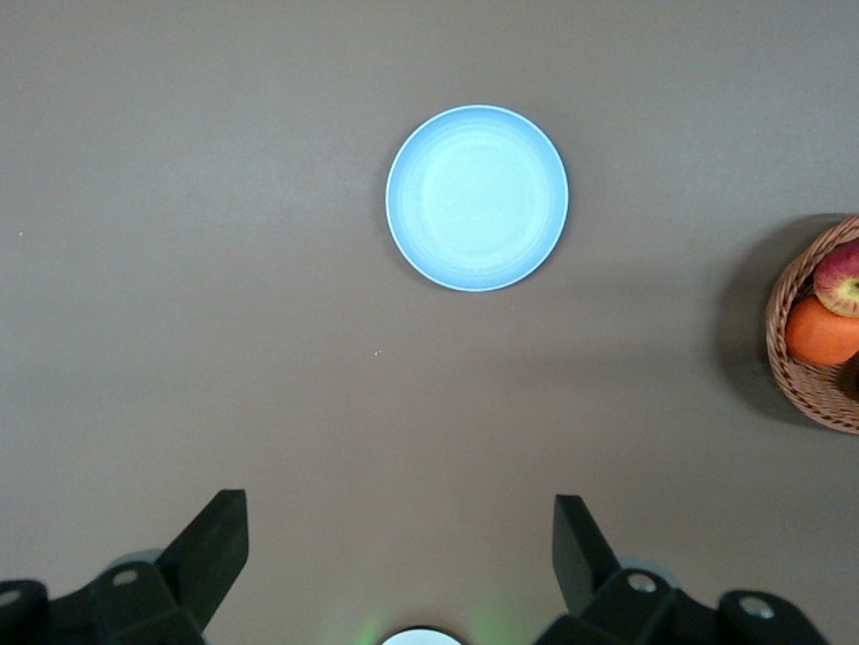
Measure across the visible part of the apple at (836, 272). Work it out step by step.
Physical span ~ 6.3 cm
Edge pixels: (836, 247), (836, 312)
Span in the image = 312 - 247 = 65 px
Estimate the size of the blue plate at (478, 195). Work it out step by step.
Physical span ~ 19.9 cm
Edge pixels: (477, 105), (477, 290)
Span in the image = 290 - 105 = 185 px
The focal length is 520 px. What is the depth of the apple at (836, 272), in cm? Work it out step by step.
Depth = focal length * physical span / span in the image = 520 * 6.3 / 65 = 50.4 cm
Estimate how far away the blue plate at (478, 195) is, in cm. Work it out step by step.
Depth = focal length * physical span / span in the image = 520 * 19.9 / 185 = 55.9 cm
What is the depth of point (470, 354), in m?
0.630
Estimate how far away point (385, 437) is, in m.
0.657
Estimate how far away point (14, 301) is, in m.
0.645
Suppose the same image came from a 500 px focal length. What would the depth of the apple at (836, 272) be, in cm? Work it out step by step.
Depth = focal length * physical span / span in the image = 500 * 6.3 / 65 = 48.5 cm
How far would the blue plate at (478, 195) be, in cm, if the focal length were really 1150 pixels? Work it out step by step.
Depth = focal length * physical span / span in the image = 1150 * 19.9 / 185 = 123.7 cm
